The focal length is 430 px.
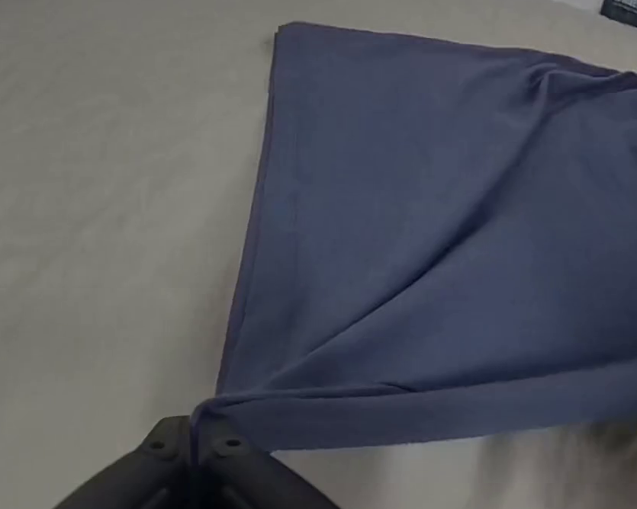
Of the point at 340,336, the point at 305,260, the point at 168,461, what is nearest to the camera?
the point at 168,461

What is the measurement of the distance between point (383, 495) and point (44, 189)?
0.294 m

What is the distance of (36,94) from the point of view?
0.351 meters

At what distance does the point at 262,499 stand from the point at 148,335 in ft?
0.526

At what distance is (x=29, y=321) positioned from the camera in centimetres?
20.5

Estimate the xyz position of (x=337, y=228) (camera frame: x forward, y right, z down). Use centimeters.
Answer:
(26.8, 1.2, -1.5)

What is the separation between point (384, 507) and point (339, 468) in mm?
28

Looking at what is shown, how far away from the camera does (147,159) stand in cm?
29.8

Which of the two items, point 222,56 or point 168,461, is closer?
point 168,461

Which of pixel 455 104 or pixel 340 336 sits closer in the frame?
pixel 340 336

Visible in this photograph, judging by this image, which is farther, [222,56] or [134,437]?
[222,56]

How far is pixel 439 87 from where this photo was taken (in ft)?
1.251

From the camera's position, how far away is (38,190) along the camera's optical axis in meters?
0.268

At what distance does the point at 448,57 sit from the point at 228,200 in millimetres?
298

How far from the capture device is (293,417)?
181 mm

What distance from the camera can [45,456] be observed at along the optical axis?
0.537ft

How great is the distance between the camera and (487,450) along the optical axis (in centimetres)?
19.7

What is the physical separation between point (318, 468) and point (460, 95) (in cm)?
33.2

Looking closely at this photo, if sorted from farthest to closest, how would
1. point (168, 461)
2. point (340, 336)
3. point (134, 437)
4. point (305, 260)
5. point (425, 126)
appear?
point (425, 126) > point (305, 260) > point (340, 336) > point (134, 437) > point (168, 461)

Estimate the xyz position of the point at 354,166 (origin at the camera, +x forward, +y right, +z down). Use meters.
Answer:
(0.306, 0.027, -0.061)

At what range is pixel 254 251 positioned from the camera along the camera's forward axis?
0.252m

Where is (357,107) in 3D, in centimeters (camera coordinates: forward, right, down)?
(35.4, 3.7, -12.1)

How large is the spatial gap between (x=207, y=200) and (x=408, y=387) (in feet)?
0.557
